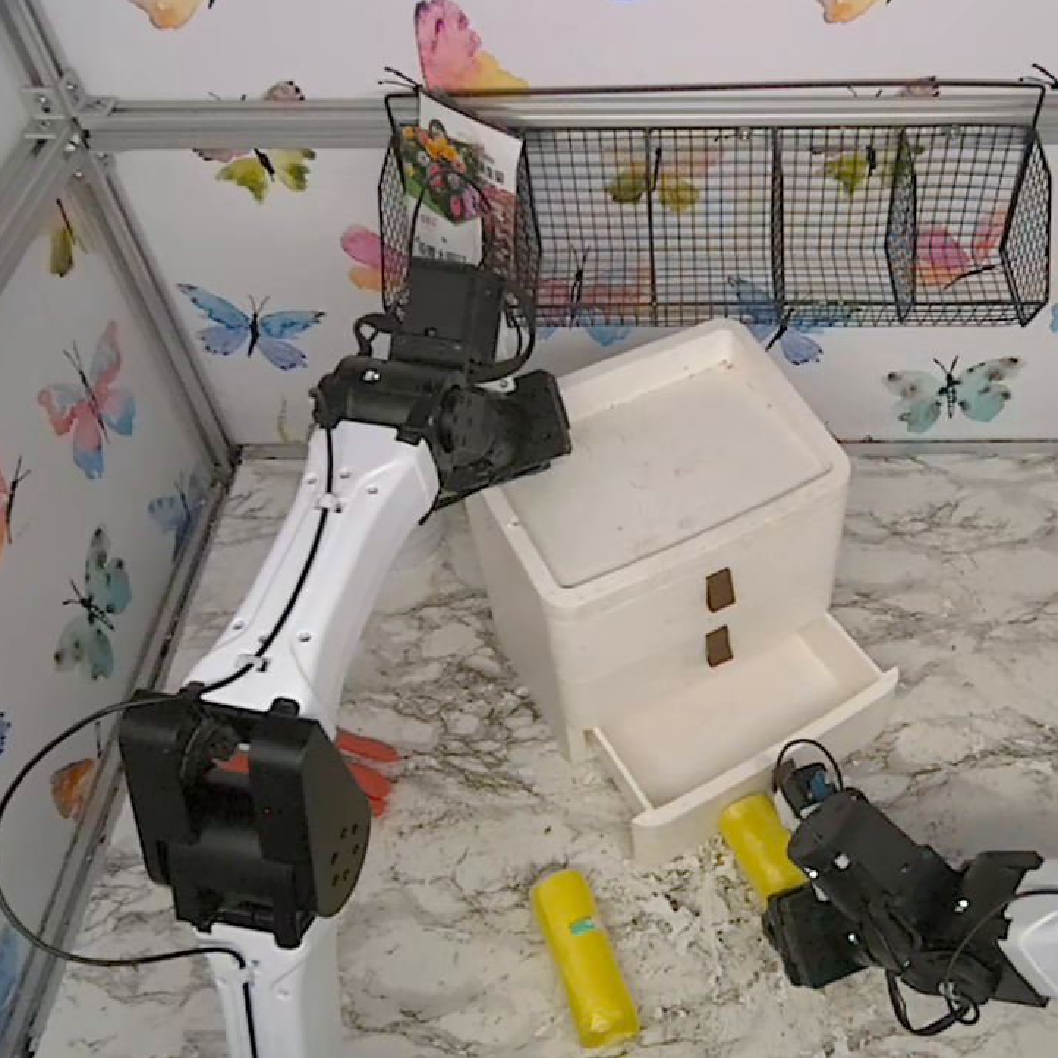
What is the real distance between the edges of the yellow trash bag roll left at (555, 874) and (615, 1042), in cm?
13.7
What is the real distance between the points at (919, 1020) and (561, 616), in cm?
41.5
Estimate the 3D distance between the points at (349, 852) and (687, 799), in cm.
36.9
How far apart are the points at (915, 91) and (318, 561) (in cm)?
68.9
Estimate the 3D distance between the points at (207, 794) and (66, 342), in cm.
64.5
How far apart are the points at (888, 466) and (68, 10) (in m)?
0.868
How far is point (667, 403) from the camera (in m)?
0.934
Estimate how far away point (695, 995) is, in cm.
85.9
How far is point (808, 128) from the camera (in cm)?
94.2
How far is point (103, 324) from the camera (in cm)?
106.1
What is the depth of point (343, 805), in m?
0.544
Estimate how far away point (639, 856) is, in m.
0.922
